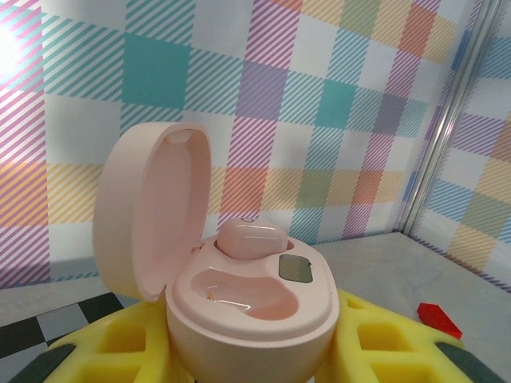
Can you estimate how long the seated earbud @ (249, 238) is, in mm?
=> 21 millimetres
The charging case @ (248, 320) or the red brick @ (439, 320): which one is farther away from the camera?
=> The red brick
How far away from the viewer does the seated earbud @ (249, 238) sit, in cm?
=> 8.6 centimetres
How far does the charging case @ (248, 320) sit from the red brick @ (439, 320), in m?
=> 0.543 metres
